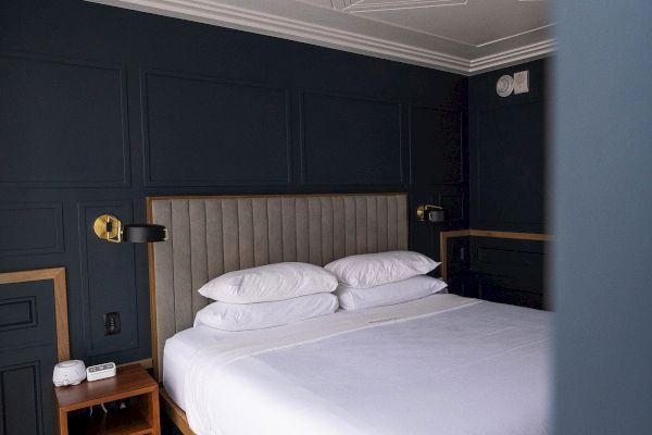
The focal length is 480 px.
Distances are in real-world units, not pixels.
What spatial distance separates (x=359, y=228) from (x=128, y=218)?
1549 millimetres

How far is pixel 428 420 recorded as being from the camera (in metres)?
1.42

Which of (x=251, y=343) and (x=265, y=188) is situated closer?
(x=251, y=343)

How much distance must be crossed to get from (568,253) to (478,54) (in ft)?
12.9

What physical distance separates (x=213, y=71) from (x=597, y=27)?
273cm

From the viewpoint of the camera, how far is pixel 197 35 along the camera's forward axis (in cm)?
278

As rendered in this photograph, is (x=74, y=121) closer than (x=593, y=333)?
No

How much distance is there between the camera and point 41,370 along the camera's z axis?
7.65 feet

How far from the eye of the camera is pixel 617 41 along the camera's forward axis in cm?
34

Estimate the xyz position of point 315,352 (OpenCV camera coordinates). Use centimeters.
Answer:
(-5, 59, 210)

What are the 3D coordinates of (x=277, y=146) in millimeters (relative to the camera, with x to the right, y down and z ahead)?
(-312, -460, 3102)

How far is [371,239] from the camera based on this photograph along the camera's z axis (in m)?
3.49

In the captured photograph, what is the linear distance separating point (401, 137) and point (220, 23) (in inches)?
64.0

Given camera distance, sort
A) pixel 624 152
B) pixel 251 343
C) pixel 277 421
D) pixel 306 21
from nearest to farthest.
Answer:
pixel 624 152, pixel 277 421, pixel 251 343, pixel 306 21

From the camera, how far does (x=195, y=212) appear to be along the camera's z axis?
268 cm

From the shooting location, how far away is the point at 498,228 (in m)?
4.10

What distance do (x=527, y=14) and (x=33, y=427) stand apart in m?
3.62

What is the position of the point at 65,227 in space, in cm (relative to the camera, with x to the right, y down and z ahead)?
(-129, 5, 239)

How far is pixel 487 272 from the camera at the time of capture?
4.19 meters

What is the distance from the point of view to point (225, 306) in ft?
8.11

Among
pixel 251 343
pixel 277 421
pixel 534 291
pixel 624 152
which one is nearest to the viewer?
pixel 624 152

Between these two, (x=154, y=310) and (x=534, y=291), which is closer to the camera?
(x=154, y=310)

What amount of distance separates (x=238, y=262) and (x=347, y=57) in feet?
5.46
